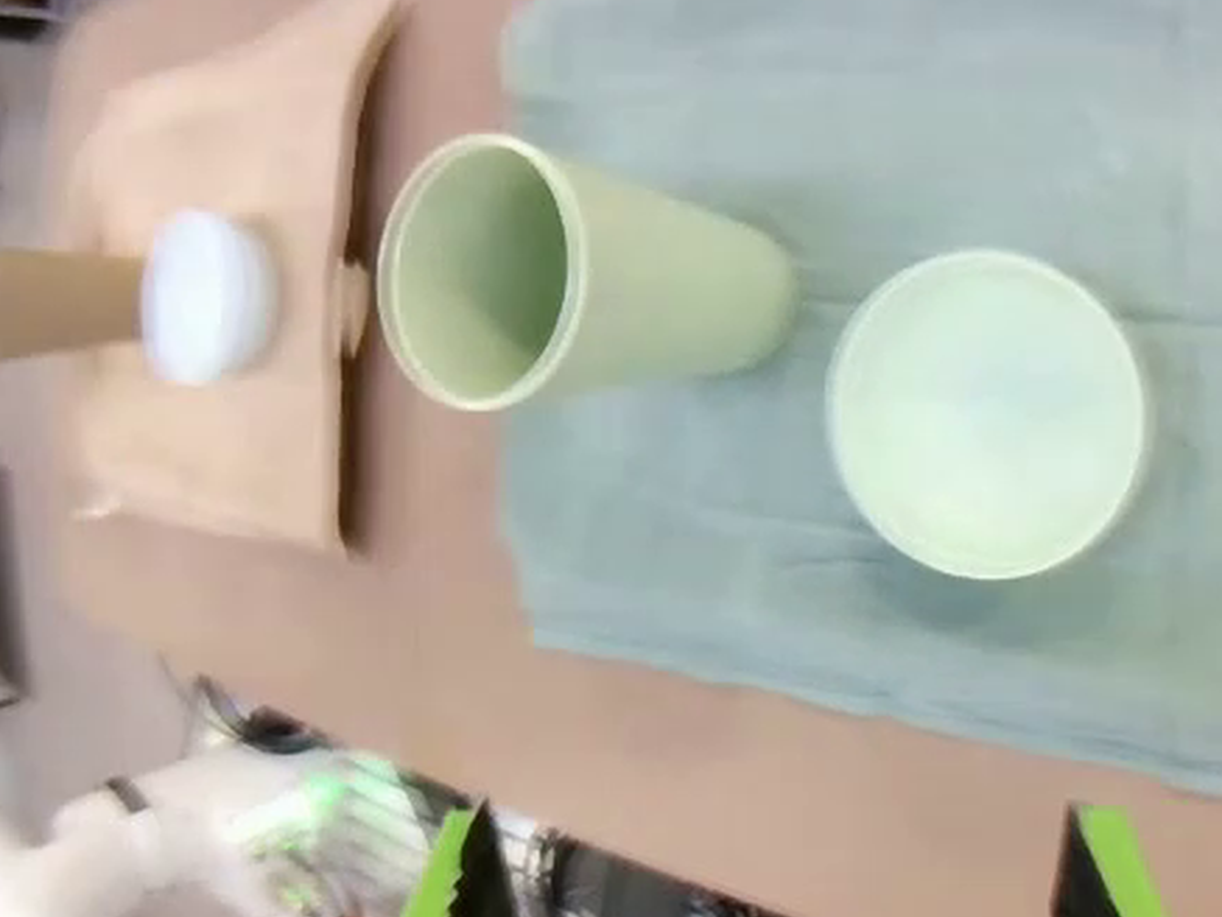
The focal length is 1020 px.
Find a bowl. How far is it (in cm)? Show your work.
Pixel: (985, 384)
Edge pixels: (988, 250), (988, 577)
Apparent size = 577 - 250 = 327 px
True size ~ 11.6 cm
Depth = focal length * true size / apparent size = 1020 * 11.6 / 327 = 36.2 cm
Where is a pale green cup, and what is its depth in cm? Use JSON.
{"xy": [538, 278], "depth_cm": 36.7}
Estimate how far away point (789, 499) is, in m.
0.447
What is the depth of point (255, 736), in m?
0.902
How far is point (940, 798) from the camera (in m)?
0.442
